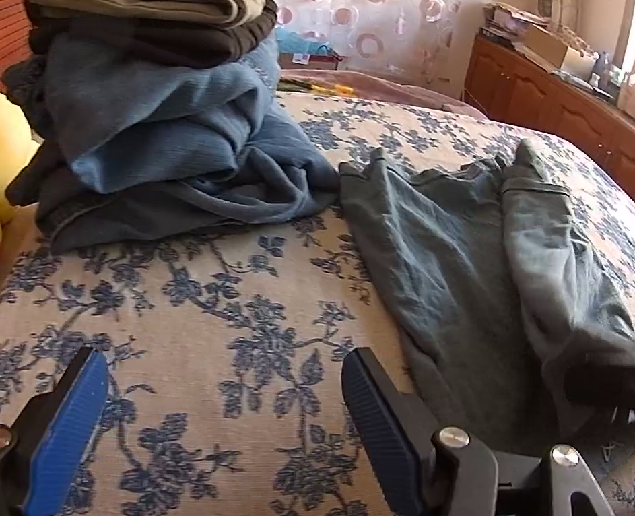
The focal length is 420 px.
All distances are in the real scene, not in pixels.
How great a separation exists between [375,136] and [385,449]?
35.4 cm

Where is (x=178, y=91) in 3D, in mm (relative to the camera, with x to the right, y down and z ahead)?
(-63, -78, 175)

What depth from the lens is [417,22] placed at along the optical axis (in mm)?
1916

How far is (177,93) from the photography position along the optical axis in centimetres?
17.6

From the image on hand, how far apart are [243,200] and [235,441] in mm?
130

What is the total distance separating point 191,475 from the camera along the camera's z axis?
0.452ft

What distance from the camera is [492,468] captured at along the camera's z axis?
7.1 centimetres

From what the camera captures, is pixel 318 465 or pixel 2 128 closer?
pixel 318 465

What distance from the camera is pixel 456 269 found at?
24.6cm

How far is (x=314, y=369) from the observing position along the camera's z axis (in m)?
0.188

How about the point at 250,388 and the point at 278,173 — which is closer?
the point at 250,388

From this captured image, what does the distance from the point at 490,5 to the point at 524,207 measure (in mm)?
2284

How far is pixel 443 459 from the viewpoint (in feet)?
0.250

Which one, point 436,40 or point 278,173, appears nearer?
point 278,173

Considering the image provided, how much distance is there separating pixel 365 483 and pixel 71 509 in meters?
0.115

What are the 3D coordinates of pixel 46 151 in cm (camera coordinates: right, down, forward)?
(-17.0, -6.9, 21.7)

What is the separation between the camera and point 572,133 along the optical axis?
1484 millimetres

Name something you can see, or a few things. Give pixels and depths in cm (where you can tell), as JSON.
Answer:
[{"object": "wooden cabinet", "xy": [621, 136]}, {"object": "bed", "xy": [217, 325], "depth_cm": 19.5}, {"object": "pants", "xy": [466, 257], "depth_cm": 25.6}]
